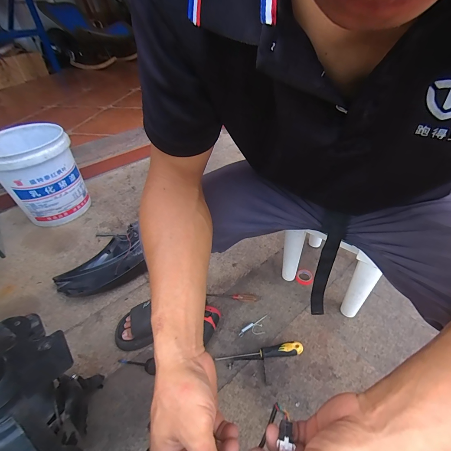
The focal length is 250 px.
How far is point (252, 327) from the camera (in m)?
0.715
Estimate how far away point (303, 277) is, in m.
0.826
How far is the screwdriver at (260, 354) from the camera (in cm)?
66.1
